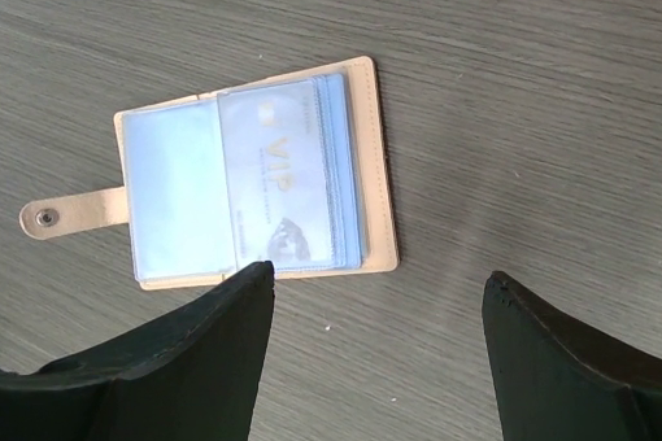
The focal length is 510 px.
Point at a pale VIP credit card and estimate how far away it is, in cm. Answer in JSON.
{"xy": [271, 127], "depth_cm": 25.5}
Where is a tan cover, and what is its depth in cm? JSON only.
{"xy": [52, 218], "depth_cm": 27.5}
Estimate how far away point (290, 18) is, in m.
0.258
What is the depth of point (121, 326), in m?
0.307
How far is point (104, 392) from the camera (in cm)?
6.1
